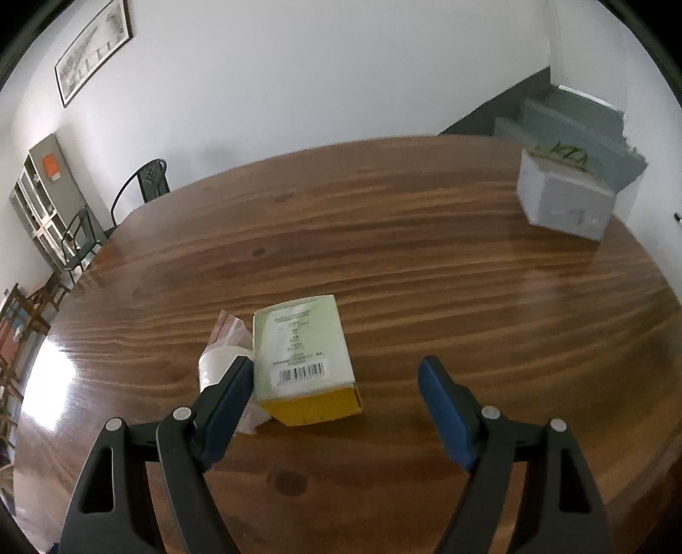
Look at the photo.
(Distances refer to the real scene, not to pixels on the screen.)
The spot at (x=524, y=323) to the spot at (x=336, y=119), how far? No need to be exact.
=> Approx. 162cm.
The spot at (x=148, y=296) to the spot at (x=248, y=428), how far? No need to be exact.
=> Approx. 21cm.
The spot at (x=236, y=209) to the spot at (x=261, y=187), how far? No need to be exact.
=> Approx. 6cm.
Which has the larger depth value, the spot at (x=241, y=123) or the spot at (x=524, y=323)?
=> The spot at (x=241, y=123).
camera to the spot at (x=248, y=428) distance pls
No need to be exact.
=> Approx. 13cm.
